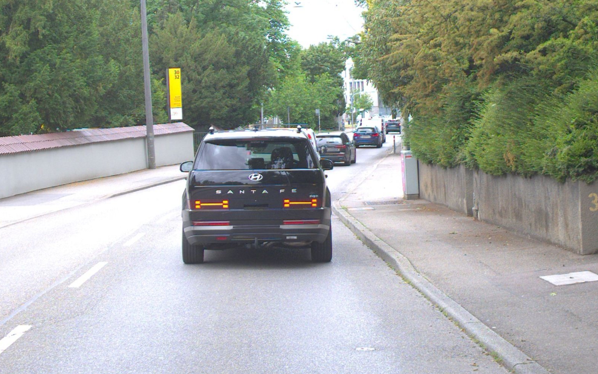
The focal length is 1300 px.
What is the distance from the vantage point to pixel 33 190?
131 ft

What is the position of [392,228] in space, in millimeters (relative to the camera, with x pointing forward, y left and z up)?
(20849, -1502, -662)

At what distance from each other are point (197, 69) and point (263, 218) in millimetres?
61728

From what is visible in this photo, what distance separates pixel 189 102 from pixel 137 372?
58.0 m

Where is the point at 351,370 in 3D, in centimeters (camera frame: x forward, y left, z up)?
(890, -36, -125)

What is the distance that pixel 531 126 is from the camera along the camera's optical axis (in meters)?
16.7

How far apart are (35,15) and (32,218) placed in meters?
15.5

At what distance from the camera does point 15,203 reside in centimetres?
3577

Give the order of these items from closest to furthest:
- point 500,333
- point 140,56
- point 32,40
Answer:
1. point 500,333
2. point 32,40
3. point 140,56

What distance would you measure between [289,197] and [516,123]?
4308 millimetres

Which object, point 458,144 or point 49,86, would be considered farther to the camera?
point 49,86

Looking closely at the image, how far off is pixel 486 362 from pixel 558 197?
7.17 m

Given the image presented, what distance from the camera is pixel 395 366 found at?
352 inches

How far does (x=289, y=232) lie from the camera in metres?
15.1

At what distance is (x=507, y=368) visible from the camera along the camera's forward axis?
29.1ft

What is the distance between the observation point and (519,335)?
9.93 metres

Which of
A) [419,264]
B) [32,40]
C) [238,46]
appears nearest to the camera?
[419,264]

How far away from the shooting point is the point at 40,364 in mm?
8910

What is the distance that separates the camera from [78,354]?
931 centimetres

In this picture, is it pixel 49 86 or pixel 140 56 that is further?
pixel 140 56

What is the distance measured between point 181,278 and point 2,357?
547 cm

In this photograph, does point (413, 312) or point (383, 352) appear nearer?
point (383, 352)

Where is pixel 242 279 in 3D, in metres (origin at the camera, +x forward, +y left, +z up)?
(14.48, 0.63, -1.02)
